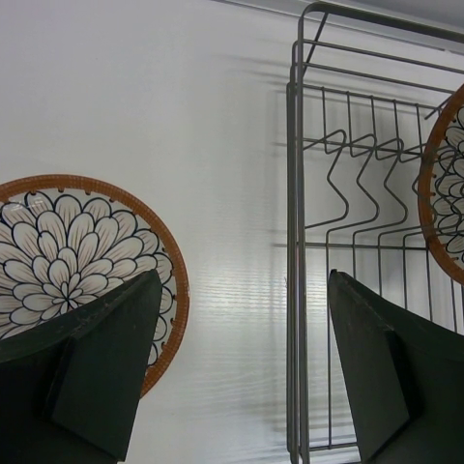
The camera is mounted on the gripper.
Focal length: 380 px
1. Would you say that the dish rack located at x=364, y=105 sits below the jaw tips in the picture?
no
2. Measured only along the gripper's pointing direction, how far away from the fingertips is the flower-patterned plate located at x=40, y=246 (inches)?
4.7 inches
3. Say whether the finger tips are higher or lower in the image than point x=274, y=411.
higher
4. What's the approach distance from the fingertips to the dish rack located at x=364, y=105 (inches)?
12.5 inches
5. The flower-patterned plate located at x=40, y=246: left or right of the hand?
left
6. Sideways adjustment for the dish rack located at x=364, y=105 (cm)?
right: 13.4 centimetres
